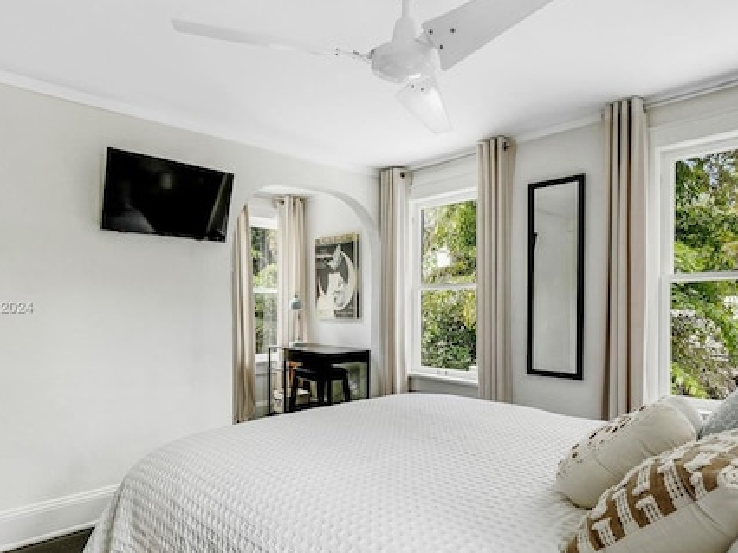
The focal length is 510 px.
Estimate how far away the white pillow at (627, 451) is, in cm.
123.4
